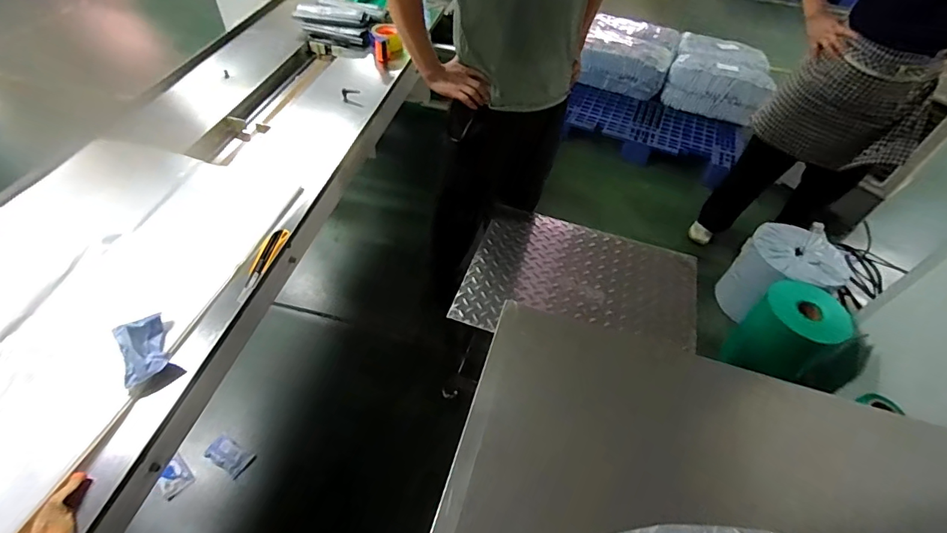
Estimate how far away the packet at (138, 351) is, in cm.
74.2
